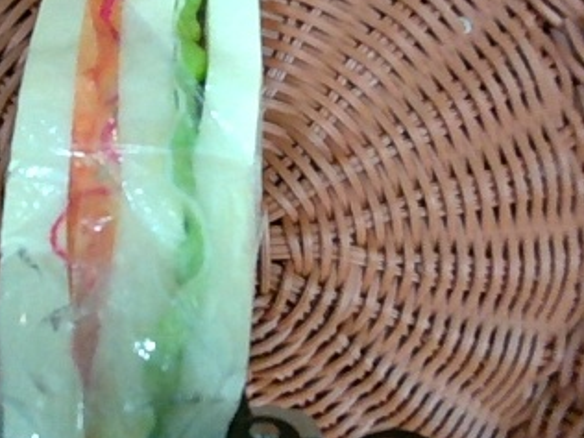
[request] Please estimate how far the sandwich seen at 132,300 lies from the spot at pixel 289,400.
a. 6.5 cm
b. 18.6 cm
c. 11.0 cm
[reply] c
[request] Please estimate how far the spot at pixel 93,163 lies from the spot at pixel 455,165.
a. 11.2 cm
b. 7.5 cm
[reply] a
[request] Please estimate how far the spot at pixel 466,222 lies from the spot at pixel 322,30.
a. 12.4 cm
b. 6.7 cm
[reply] b
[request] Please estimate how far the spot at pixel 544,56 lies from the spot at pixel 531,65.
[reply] 0.8 cm
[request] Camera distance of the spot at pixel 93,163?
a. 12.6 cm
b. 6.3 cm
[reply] a
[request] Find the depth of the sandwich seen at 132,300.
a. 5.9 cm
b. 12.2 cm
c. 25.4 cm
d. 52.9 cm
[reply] b
